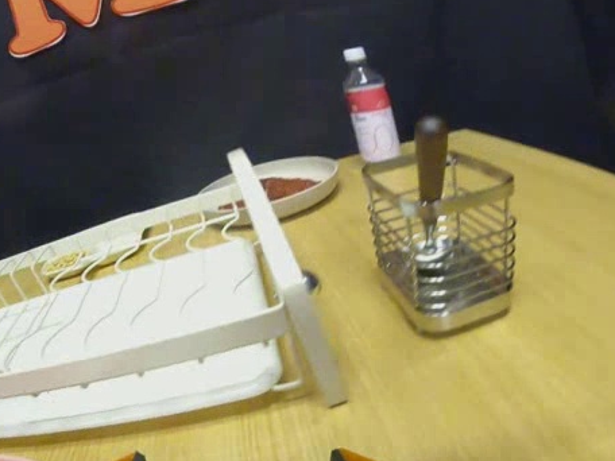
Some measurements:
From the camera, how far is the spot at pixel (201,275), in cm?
39.1 centimetres

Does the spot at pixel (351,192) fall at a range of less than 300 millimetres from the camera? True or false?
false

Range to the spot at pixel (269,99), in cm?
69.1 centimetres

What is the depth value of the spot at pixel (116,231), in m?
0.391 metres

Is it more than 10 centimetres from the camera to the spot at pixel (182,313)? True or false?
true

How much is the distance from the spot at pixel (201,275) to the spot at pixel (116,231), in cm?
9.7 centimetres

